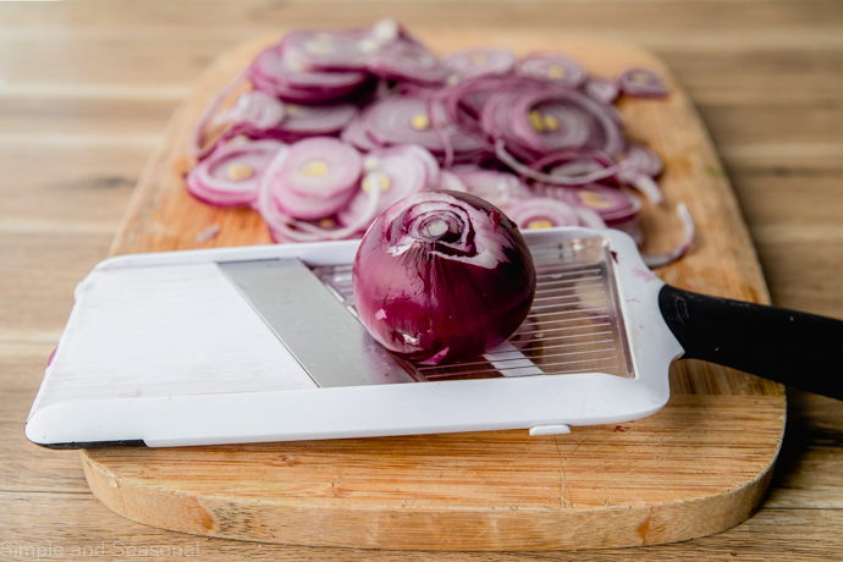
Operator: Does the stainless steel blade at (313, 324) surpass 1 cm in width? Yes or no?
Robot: yes
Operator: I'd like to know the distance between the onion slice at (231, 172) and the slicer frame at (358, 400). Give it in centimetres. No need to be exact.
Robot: 18
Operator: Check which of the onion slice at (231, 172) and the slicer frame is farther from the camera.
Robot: onion slice
